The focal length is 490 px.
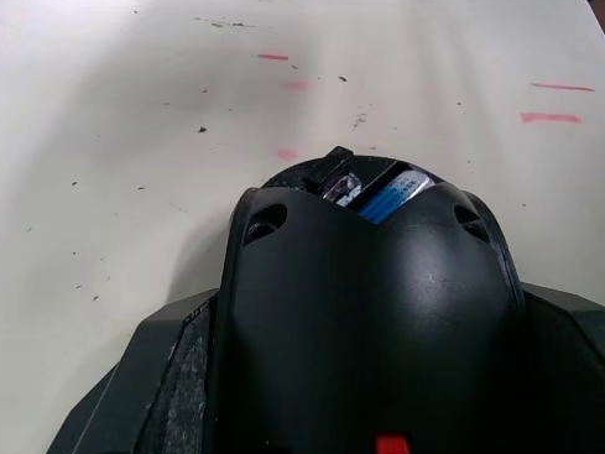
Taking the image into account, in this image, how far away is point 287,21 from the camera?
20.0cm

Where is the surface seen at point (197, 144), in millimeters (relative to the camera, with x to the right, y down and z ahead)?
(-32, -25, 150)

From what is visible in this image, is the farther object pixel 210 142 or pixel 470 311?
pixel 210 142

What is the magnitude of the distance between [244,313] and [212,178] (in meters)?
0.064

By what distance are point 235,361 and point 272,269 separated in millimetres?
19

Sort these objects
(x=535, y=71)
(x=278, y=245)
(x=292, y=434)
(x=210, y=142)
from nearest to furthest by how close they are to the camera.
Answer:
(x=292, y=434) < (x=278, y=245) < (x=210, y=142) < (x=535, y=71)

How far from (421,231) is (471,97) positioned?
9.5 cm

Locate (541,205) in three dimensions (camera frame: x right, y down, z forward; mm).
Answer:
(69, -6, 139)

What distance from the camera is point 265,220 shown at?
0.104 meters

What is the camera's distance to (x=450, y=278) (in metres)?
0.090

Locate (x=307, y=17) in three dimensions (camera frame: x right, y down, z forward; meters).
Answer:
(0.002, -0.085, 0.202)

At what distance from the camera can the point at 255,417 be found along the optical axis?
0.073 meters

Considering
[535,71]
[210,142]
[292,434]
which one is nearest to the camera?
[292,434]

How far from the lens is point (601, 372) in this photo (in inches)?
2.47

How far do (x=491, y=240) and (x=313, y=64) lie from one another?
0.107 meters

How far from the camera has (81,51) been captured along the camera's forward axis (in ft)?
0.589

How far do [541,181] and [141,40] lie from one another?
0.488 ft

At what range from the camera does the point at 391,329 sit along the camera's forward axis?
3.25 inches

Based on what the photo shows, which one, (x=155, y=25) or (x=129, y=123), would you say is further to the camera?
(x=155, y=25)

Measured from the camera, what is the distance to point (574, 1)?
22.5 cm

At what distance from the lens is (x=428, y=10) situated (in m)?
0.212

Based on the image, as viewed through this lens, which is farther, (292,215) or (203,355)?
(292,215)

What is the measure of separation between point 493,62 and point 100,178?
147 millimetres
